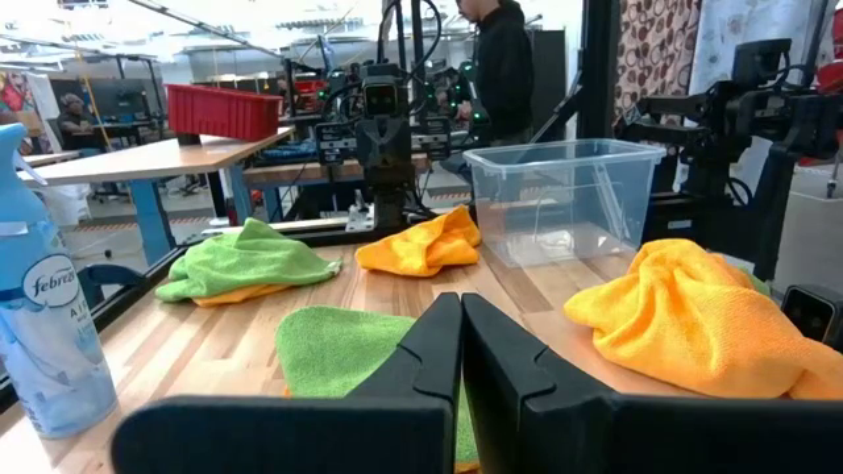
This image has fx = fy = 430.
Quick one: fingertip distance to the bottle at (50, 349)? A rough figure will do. Around 38 cm
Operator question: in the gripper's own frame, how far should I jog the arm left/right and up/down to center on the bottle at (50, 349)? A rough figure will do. 30 cm to the left and 14 cm down
